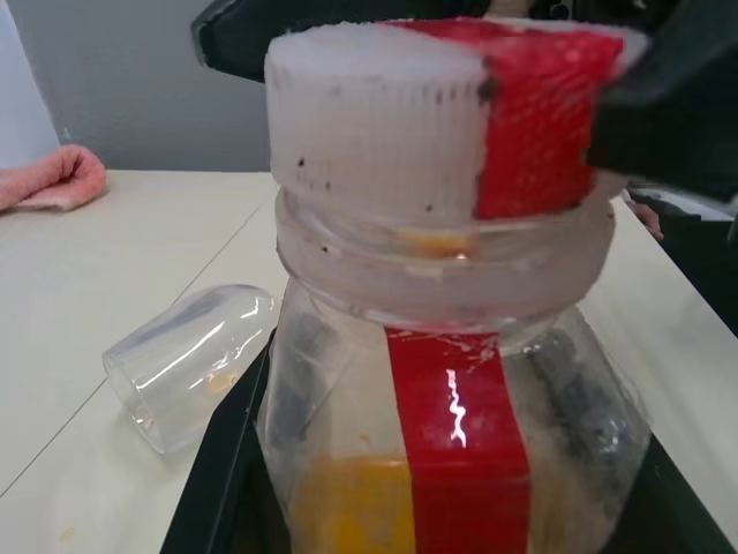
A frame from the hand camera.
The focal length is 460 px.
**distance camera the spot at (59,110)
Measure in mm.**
About 669 mm

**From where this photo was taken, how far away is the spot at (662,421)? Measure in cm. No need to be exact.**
About 23 cm

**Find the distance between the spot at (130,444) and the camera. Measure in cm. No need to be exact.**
About 23 cm

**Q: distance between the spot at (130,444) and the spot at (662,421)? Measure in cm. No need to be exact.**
About 28 cm

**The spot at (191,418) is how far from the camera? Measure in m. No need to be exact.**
About 0.23 m

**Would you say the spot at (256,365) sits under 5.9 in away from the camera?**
Yes

